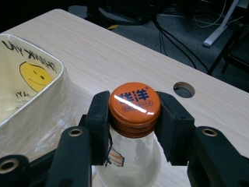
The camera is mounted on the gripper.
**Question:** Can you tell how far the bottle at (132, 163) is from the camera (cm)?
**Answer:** 10.2 centimetres

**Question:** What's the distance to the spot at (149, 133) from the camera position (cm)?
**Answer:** 9.0 centimetres

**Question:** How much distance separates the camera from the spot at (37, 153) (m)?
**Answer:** 0.220 metres

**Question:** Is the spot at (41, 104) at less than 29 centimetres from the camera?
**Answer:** Yes

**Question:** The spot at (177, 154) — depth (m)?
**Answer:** 0.079 metres

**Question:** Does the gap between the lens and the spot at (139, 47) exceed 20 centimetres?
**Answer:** Yes

